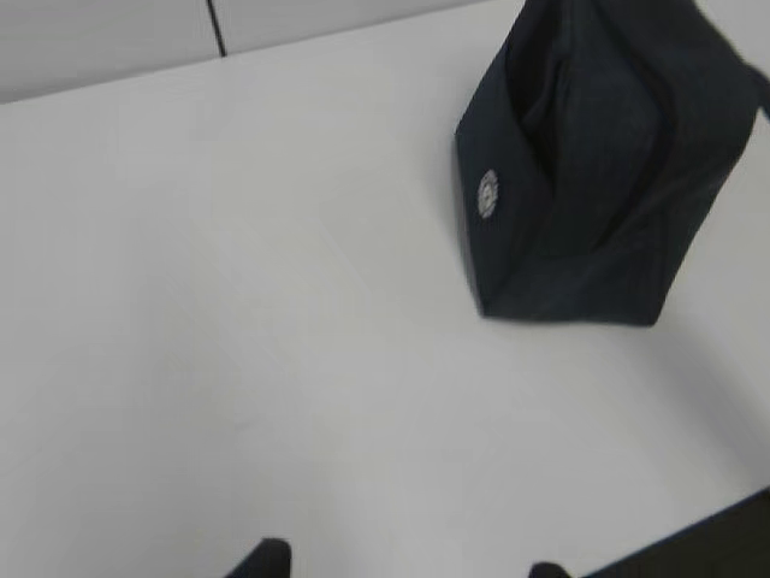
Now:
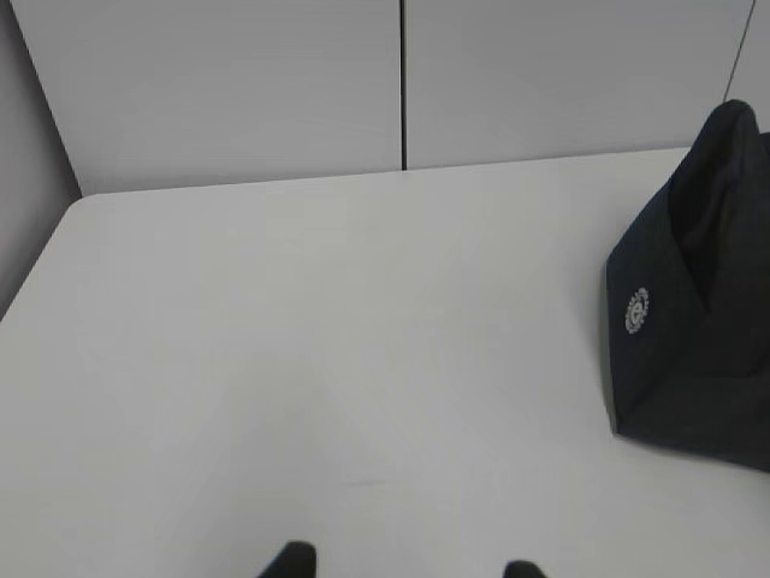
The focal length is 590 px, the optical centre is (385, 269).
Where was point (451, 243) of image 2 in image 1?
[294, 141]
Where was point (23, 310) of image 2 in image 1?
out of view
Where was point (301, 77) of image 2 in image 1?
out of view
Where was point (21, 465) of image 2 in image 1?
out of view
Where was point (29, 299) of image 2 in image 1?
out of view
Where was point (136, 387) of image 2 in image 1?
out of view
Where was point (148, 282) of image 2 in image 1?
out of view
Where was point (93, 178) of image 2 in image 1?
out of view
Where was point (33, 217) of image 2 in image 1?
out of view
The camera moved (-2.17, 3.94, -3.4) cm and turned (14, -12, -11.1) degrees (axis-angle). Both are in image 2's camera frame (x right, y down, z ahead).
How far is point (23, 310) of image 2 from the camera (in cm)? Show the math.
Same point in image 1: out of view, so can't triangulate
Depth by eye ≈ 51.5 cm
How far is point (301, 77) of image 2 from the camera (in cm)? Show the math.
Same point in image 1: out of view, so can't triangulate
Depth by eye ≈ 62.0 cm
